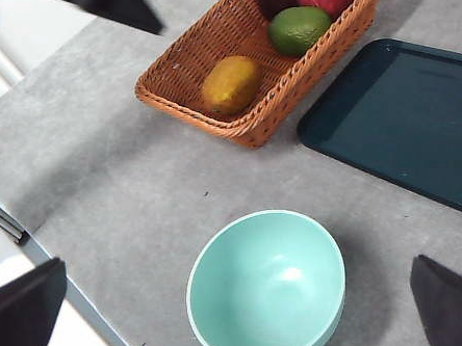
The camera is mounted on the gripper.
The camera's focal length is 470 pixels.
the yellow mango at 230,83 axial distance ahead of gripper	39.5 centimetres.
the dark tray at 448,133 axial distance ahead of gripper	29.6 centimetres.
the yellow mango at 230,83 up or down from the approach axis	Down.
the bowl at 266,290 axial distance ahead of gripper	21.8 centimetres.
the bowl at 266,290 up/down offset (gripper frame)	Down 17.0 centimetres.
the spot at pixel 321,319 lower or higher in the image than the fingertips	Lower.
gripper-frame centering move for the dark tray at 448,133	Right 18.8 centimetres, then down 5.9 centimetres.
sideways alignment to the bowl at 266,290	Right 2.3 centimetres.
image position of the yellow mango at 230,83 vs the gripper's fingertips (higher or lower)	Higher.
